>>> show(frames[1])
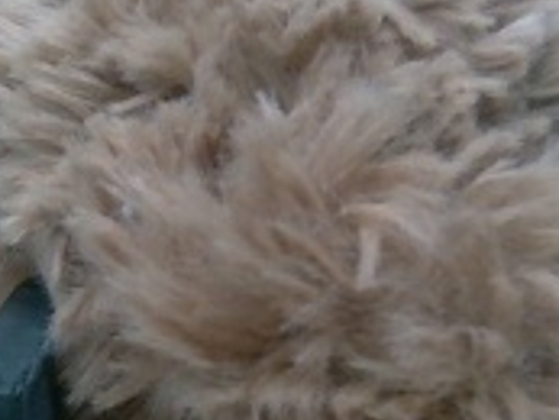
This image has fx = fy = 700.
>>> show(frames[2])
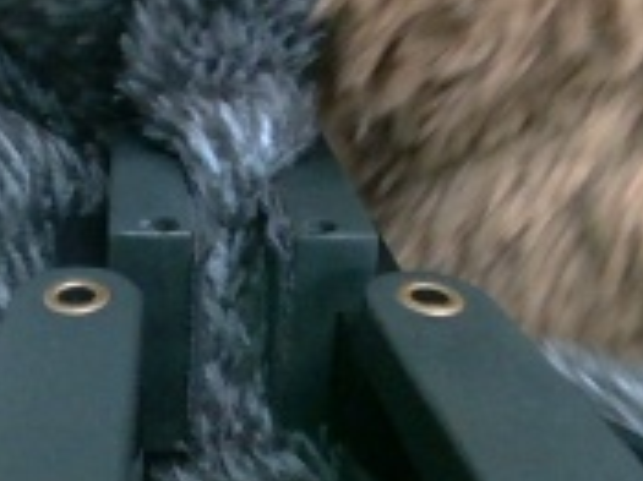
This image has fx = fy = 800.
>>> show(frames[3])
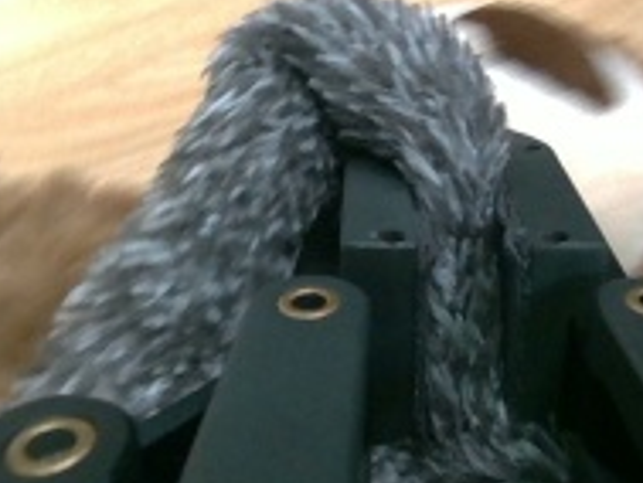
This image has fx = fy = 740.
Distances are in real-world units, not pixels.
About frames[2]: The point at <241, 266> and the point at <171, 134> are 21 mm apart.
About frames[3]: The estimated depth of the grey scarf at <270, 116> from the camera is 100 mm.
